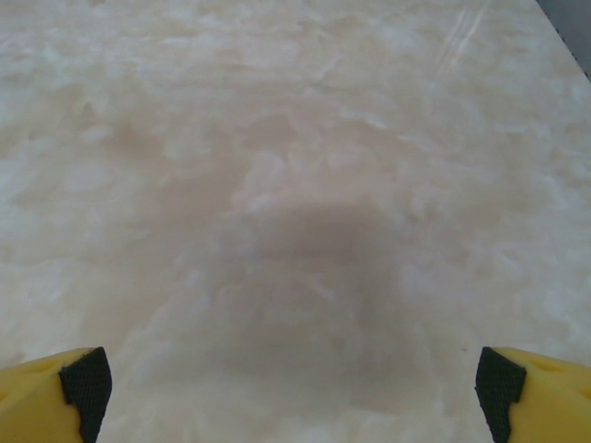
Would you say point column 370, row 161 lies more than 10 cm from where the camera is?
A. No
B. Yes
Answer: B.
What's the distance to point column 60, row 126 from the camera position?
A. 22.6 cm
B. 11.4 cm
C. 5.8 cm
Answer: A.
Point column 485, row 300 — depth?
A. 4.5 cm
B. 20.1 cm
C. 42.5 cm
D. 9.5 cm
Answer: B.
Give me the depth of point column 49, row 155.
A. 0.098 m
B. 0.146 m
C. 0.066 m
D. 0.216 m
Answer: D.
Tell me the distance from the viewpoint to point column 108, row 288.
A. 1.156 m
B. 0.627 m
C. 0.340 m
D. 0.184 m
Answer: D.
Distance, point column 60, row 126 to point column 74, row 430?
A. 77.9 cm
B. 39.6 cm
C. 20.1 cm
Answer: C.
